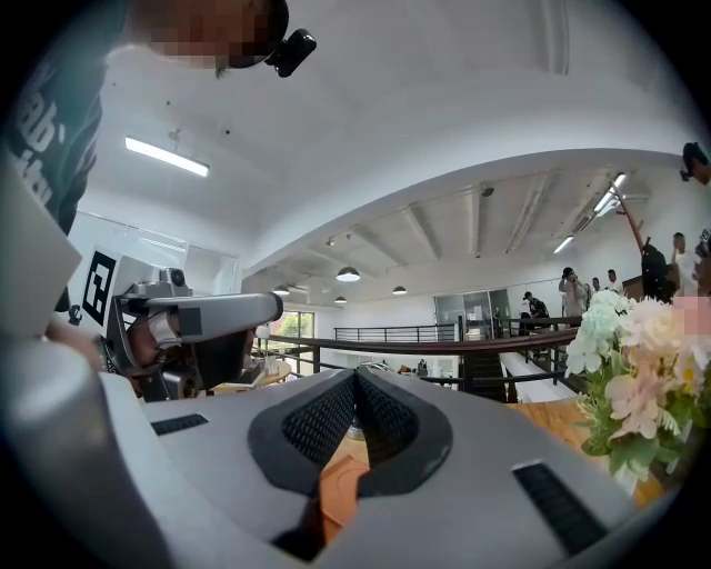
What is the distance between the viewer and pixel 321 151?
210.4 centimetres

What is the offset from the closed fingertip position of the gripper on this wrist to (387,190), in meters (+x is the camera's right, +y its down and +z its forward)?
(0.259, -0.845, 1.181)

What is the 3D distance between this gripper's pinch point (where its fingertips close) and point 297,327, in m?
8.304

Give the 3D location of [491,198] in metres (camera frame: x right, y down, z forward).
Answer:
(2.929, -1.893, 2.846)

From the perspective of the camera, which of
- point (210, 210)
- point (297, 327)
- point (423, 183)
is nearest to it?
point (423, 183)

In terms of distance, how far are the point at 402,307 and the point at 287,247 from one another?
556.6 centimetres

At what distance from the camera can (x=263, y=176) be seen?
2.521m

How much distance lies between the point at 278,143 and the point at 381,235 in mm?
3348

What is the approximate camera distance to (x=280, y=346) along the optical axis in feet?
21.746

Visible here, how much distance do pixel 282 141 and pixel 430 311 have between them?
661.2 centimetres

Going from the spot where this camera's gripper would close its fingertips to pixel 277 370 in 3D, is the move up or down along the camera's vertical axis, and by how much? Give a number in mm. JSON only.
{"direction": "down", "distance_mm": 599}

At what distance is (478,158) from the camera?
872 millimetres

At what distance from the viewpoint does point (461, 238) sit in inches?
184.27

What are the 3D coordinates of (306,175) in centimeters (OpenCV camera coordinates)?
(-76.2, -164.8, 219.7)

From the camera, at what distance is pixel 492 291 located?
5.655 m

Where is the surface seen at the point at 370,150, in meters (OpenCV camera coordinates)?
(0.142, -1.427, 1.501)

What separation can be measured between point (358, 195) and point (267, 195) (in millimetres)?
2559

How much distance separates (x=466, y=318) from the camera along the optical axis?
19.945ft

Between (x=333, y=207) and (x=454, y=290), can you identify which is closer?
(x=333, y=207)

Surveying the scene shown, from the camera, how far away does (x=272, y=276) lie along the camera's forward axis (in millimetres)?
6223

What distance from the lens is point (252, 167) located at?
7.523 feet

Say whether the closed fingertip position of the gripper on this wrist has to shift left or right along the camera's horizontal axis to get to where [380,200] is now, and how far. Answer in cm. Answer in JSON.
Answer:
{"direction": "right", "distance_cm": 20.7}

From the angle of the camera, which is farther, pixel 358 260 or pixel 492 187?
pixel 358 260

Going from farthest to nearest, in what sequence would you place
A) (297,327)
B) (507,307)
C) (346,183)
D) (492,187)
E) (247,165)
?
(297,327)
(507,307)
(247,165)
(492,187)
(346,183)

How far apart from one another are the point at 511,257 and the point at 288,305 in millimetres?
8859

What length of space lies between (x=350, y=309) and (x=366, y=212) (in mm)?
6748

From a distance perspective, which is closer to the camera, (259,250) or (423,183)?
(423,183)
